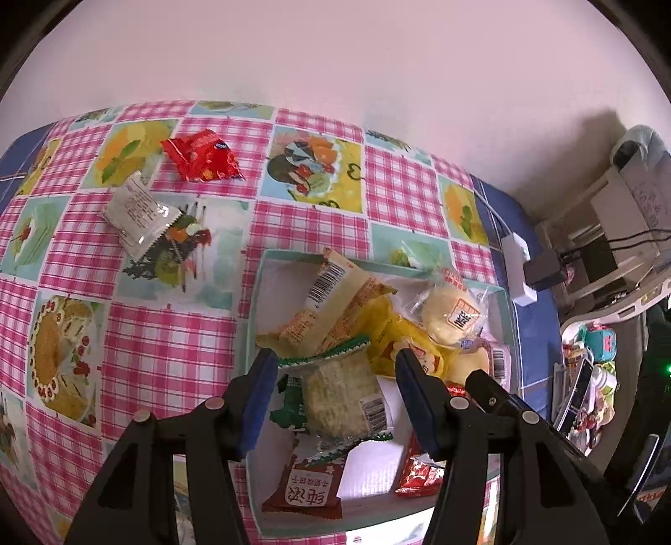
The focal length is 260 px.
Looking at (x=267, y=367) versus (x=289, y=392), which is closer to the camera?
(x=267, y=367)

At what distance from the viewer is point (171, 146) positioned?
0.187 m

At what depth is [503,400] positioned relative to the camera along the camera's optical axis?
11.7cm

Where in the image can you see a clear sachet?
[139,214]

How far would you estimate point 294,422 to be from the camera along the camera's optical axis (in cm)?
15.1

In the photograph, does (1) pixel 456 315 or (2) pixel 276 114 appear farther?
(2) pixel 276 114

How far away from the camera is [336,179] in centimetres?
28.6

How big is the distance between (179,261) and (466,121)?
440 mm

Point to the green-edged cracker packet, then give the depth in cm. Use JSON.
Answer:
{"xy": [339, 397], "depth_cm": 14.4}

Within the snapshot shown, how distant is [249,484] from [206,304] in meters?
0.150

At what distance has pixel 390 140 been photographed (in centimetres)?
33.9

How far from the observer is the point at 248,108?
275 millimetres

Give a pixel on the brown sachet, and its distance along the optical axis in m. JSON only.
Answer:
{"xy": [313, 488], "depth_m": 0.146}

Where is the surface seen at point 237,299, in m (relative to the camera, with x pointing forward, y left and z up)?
(0.208, 0.082, -0.010)

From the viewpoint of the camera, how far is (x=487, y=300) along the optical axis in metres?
0.296

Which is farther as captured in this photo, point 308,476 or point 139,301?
point 139,301

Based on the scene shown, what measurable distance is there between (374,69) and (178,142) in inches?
10.20

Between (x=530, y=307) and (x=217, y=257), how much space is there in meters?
0.460

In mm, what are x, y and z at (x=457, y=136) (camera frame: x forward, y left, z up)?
(340, -205, 252)

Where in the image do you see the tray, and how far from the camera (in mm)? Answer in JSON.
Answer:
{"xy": [251, 335], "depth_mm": 180}

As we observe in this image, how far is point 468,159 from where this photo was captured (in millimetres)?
381

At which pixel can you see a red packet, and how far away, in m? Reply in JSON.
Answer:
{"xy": [198, 155], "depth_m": 0.188}
